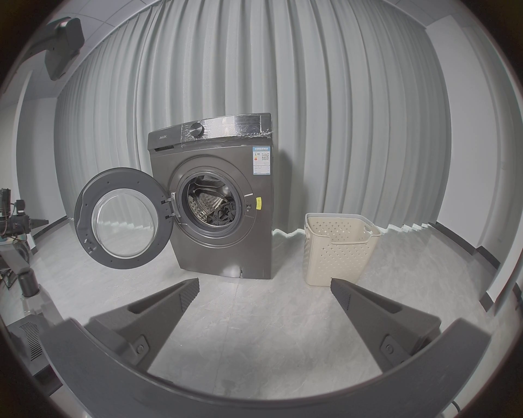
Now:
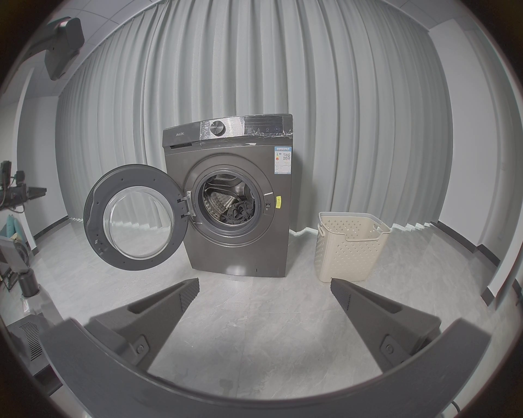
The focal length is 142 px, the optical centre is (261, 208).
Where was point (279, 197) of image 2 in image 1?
[259, 198]
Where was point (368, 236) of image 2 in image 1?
[359, 238]
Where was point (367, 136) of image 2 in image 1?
[360, 135]
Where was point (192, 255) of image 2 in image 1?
[180, 255]
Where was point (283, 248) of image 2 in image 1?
[266, 250]
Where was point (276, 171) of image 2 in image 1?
[255, 172]
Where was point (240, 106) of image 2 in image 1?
[229, 107]
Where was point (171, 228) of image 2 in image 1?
[154, 228]
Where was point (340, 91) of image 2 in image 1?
[331, 89]
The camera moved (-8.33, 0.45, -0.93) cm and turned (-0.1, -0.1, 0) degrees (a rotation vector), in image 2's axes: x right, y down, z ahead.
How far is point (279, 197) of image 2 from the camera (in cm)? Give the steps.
In image 1: (259, 198)
Lens distortion: small
Without the rotation = (259, 198) rotated by (0.1, 0.1, 0) degrees = (259, 198)
Disparity in x = 259 - 279 = -20 px
Pixels from centre = 259 - 261 = -2 px
Depth = (focal length * move right - pixels from centre * move ahead) / disparity = (142 * (-8.33) - (-2) * (-0.93)) / (-20) = (-1182.86 - 1.86) / (-20) = -1184.72 / (-20) = 59.2 cm
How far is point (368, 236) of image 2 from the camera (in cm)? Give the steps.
In image 1: (359, 238)
Lens distortion: too large to triangulate
Estimated depth ~ 77.5 cm
